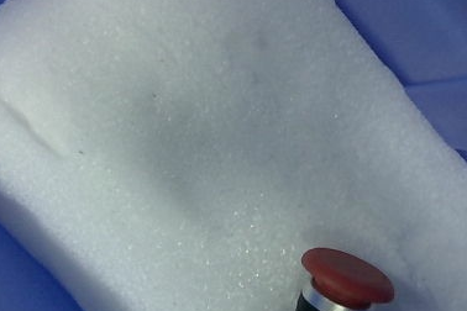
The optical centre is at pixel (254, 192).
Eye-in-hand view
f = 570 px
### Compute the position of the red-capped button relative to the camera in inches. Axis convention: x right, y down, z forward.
(1.4, 1.3, 8.6)

